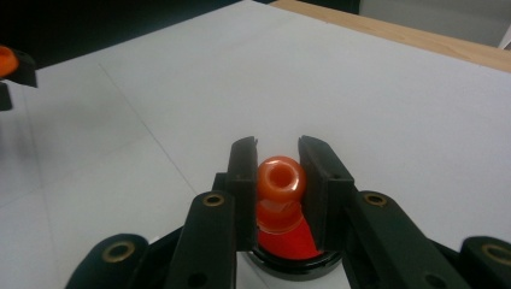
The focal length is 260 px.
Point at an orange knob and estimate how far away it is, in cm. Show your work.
Pixel: (281, 182)
Endpoints: (281, 157), (281, 233)
Apparent span = 233 − 157 = 76 px
Actual span ≈ 2.8 cm
Depth = focal length × actual span ÷ apparent span = 260 × 2.8 ÷ 76 = 9.6 cm
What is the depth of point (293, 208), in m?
0.09
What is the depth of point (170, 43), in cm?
38.3
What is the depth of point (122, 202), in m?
0.19
